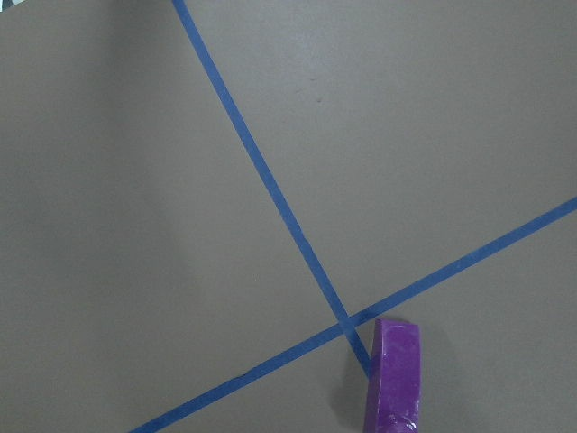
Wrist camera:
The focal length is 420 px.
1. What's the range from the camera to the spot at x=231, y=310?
13.9 in
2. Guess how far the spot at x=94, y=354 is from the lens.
13.7 in
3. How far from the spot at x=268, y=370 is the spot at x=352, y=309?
3.4 in
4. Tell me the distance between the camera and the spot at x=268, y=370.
13.6 in
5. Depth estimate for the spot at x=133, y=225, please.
14.3 in
